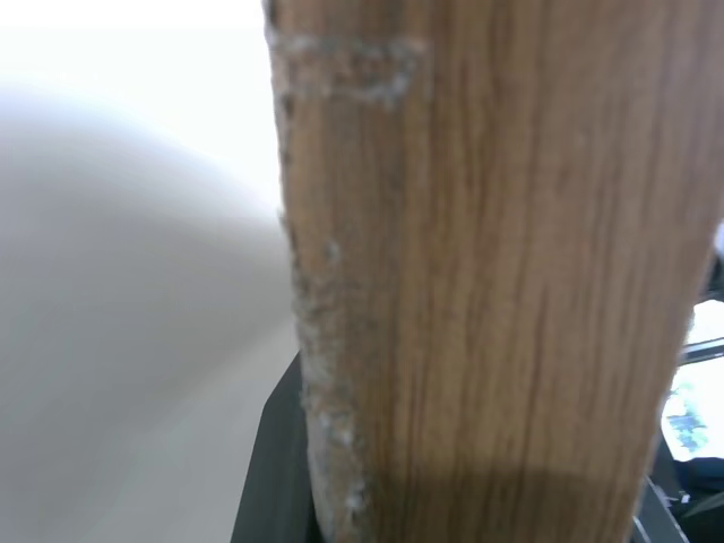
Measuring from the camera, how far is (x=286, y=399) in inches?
2.74

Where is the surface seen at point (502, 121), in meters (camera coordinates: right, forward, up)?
(0.013, 0.040, 0.014)

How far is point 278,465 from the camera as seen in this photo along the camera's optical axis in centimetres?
6.1

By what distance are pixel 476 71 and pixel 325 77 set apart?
1.4 cm

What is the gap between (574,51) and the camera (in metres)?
0.038

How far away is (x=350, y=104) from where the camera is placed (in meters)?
0.041

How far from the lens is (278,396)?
7.1 cm

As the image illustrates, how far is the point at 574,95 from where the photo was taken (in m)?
0.039

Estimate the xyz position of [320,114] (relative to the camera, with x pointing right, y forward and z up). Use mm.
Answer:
(-4, 42, 15)

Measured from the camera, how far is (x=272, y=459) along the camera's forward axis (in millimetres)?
62

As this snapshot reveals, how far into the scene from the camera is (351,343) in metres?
0.050

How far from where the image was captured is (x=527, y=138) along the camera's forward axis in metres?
0.041

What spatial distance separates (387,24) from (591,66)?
1.8 centimetres

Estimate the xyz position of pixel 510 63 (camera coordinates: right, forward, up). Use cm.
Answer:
(1.3, 3.9, 1.8)
